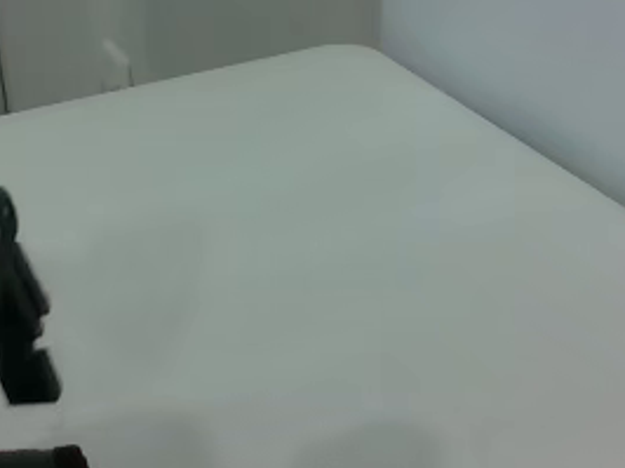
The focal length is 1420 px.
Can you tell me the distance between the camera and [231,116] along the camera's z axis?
2.523 feet

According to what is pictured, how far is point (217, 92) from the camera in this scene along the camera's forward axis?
0.796 m

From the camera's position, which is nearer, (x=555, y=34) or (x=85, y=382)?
(x=85, y=382)

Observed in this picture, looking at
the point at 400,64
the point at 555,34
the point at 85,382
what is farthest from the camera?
the point at 400,64

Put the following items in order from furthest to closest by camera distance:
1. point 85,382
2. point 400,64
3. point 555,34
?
1. point 400,64
2. point 555,34
3. point 85,382

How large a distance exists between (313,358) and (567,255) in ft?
0.451

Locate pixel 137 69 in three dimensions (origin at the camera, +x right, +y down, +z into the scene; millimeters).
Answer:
(-188, -177, 1515)

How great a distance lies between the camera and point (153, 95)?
0.795 m

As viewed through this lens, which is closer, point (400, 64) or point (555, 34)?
point (555, 34)

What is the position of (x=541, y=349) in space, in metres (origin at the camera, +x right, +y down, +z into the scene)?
(0.091, 0.046, 0.576)

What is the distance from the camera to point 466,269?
24.73 inches

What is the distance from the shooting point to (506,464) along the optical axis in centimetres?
51.4

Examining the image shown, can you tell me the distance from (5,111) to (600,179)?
4.194 feet

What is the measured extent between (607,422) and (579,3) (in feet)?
0.765

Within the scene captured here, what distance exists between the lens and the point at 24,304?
1.442 feet

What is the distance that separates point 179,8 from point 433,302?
2.737 feet

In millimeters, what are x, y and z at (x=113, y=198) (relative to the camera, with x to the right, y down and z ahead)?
(-97, -17, 688)

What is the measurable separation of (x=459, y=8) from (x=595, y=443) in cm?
32.1

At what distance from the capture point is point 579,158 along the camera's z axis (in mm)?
712

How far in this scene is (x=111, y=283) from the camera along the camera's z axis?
0.621 metres

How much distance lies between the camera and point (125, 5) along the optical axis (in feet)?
4.925

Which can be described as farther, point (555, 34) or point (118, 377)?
point (555, 34)
